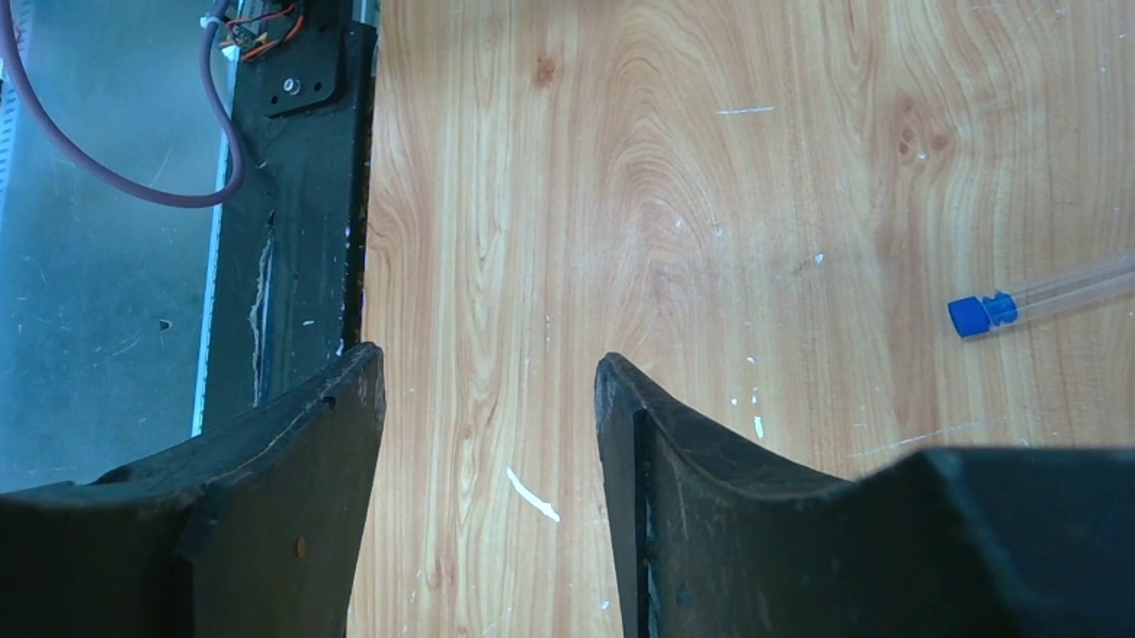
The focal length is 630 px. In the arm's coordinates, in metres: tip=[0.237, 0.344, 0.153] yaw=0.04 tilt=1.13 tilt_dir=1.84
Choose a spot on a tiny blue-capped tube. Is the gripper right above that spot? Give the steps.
Tiny blue-capped tube: pixel (1097, 282)
Going straight down, the gripper lands at: (645, 382)
Error right in the image ≈ 0.153 m
Error up in the image ≈ 0.027 m
Image right, in the arm's axes = (cos(yaw), sin(yaw)) = (cos(0.04), sin(0.04)) = (0.999, 0.040)
Image up, in the arm's axes = (-sin(yaw), cos(yaw)) = (-0.040, 0.999)
Move = error right · image right + error up · image up = 0.153 · (0.999, 0.040) + 0.027 · (-0.040, 0.999) = (0.152, 0.033) m
Target = tip + move = (0.237, 0.344) + (0.152, 0.033) = (0.389, 0.377) m
Distance to move = √(0.152² + 0.033²) = 0.156 m
Lined up (within 0.02 m)? 0.156 ≥ 0.02, so no
